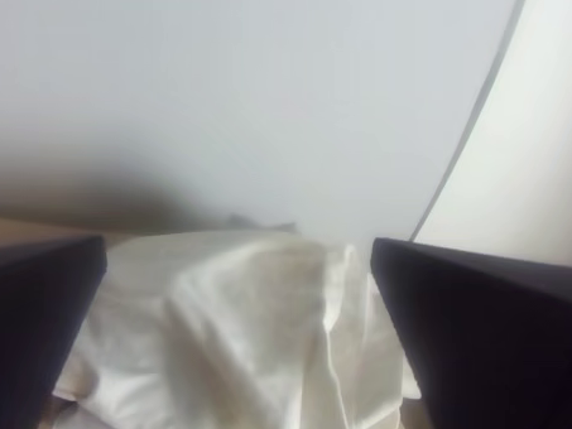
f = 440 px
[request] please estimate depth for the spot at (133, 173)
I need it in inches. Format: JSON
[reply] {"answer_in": 23.1}
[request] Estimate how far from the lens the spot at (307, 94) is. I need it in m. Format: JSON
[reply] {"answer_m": 0.586}
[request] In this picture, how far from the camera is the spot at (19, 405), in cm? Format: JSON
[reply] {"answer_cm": 6.6}
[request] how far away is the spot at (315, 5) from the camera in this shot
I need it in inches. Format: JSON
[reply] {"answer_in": 19.9}
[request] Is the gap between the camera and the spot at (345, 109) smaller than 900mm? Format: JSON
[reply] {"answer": true}
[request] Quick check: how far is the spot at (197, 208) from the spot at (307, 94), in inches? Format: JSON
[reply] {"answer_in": 9.5}
